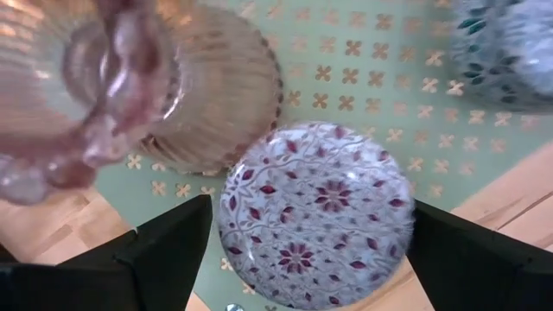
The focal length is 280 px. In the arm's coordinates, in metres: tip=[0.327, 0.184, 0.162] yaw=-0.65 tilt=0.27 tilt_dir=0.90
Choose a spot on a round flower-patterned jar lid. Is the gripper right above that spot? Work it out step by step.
Round flower-patterned jar lid: at (315, 212)
Where the gripper would land: (304, 207)
Offset right in the image: about 0.001 m
Offset up in the image: about 0.005 m
Image right, in the arm's axes = (cos(yaw), sin(yaw)) = (cos(-0.65), sin(-0.65)) = (0.796, -0.605)
Image up, in the arm's axes = (-sin(yaw), cos(yaw)) = (0.605, 0.796)
Move = offset right * image right + offset up * image up = 0.001 * (0.796, -0.605) + 0.005 * (0.605, 0.796) = (0.004, 0.003) m
Goal = tip + move = (0.327, 0.184) + (0.004, 0.003) = (0.331, 0.187) m
Length of the move = sqrt(0.004^2 + 0.003^2) = 0.005 m
Lined up (within 0.02 m)? 0.005 < 0.02, so yes
